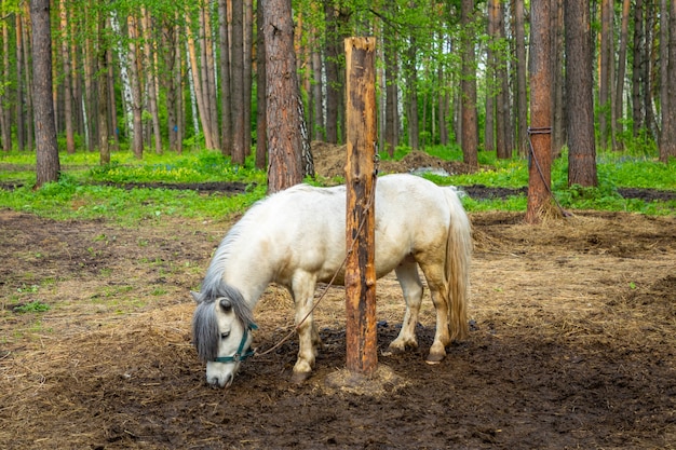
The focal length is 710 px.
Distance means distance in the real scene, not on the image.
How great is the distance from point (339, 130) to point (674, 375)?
1520 inches

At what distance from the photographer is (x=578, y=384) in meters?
5.44

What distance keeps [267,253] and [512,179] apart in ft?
51.0

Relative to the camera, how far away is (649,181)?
18.9m

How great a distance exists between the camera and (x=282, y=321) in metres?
7.27

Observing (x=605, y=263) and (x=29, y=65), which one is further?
(x=29, y=65)

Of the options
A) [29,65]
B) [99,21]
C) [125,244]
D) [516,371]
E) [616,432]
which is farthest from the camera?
[29,65]

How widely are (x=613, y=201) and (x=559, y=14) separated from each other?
613 inches

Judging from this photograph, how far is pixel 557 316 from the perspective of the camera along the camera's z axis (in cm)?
709

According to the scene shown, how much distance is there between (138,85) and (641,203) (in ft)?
95.5

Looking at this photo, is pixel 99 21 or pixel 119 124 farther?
pixel 119 124

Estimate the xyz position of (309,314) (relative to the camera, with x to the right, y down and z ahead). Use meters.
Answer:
(-0.23, 0.72, 5.65)

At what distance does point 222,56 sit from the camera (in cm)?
2400

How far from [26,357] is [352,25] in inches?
669

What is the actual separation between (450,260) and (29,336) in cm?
402

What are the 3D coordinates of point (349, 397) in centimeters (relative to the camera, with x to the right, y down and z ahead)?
(8, 128, 522)

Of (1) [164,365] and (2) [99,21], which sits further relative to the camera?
(2) [99,21]

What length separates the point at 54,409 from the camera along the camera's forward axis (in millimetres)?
5016

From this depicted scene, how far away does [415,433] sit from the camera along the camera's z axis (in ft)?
15.0

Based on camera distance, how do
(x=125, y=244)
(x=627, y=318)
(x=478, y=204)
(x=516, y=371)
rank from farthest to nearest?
(x=478, y=204), (x=125, y=244), (x=627, y=318), (x=516, y=371)

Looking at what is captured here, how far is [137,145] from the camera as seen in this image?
33438 mm

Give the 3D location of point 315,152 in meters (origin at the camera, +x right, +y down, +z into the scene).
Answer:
(-0.73, -2.38, 23.23)

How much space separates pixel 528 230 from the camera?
1184 cm
